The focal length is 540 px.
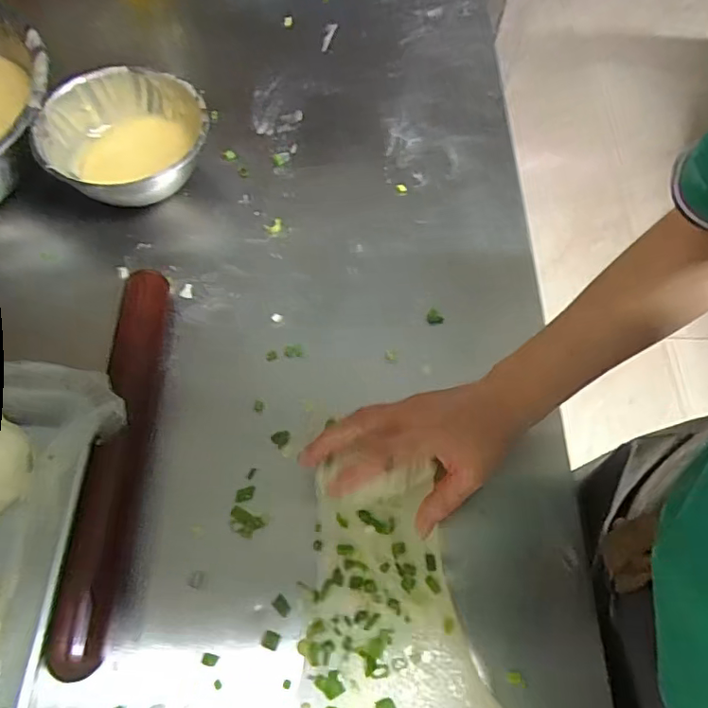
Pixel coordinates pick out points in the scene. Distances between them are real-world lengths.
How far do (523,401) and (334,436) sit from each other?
136mm

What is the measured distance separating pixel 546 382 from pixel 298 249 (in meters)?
0.290

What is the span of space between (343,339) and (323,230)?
13.1 cm

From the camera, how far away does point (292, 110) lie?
2.137 feet

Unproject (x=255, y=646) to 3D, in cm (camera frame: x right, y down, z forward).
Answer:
(-7.2, 21.2, 38.9)

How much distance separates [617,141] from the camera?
1.692 metres

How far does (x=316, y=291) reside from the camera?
535mm

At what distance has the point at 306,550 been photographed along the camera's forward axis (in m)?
0.421

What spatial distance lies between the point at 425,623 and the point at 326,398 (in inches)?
7.73

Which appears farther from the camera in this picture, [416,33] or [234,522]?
[416,33]

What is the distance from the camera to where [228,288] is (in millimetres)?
532

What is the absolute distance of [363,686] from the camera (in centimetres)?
38.1

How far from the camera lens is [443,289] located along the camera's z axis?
538 mm

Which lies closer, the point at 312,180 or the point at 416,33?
the point at 312,180

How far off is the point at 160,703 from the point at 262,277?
0.361 meters

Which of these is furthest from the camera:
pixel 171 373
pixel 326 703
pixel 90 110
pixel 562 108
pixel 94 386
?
pixel 562 108

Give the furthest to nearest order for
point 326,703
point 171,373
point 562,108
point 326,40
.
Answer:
point 562,108, point 326,40, point 171,373, point 326,703

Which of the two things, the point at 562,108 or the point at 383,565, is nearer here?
the point at 383,565

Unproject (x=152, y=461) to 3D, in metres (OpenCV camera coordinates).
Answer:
(-0.167, 0.089, 0.445)

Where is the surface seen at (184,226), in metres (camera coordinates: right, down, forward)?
(-0.182, -0.136, 0.576)

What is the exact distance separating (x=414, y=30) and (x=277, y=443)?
0.600 metres

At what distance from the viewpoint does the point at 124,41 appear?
0.860 meters

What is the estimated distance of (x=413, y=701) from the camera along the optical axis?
378 mm
